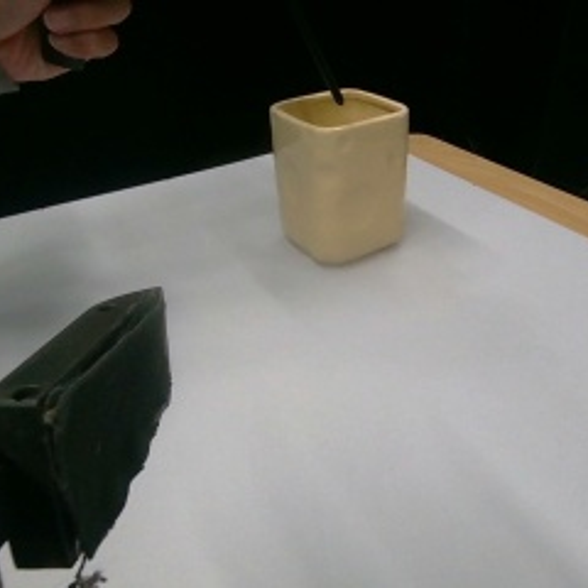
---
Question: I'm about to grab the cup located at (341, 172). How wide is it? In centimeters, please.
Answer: Approximately 9.5 centimetres.

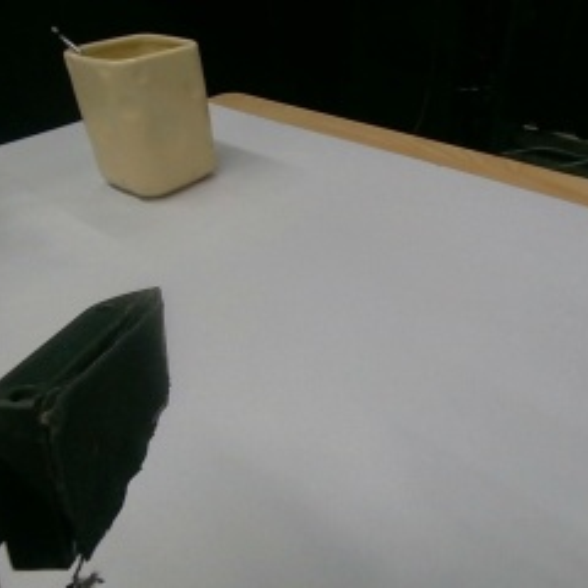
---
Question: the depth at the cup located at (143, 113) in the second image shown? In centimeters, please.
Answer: 39.6 centimetres, roughly.

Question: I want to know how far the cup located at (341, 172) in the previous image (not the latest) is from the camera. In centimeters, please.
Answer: Maybe 36.3 centimetres.

